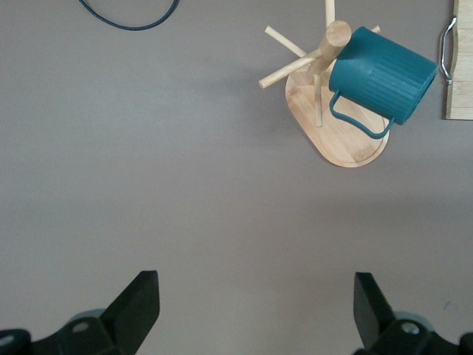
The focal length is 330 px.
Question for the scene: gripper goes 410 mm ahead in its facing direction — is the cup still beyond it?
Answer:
No
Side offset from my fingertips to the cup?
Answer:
For the cup: 116 mm right.
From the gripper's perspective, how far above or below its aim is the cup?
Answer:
A correction of 143 mm up.
